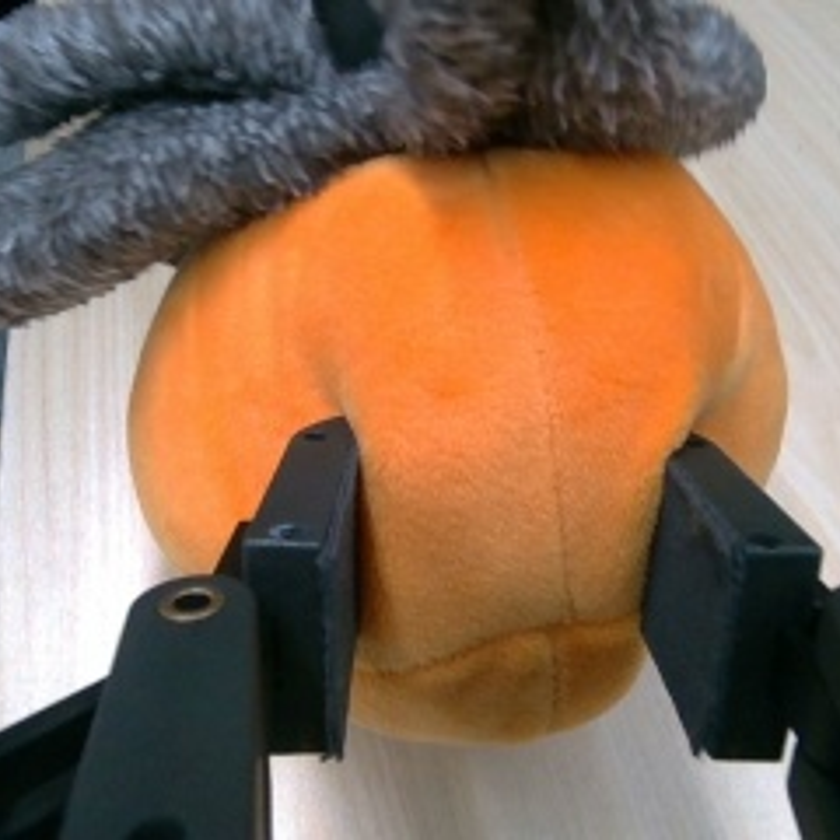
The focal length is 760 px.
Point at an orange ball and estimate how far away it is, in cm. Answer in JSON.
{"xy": [502, 316], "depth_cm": 8.5}
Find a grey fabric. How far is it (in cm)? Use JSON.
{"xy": [292, 85], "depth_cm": 11.3}
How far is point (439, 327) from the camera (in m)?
0.086
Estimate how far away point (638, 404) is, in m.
0.085
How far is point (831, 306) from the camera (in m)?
0.272
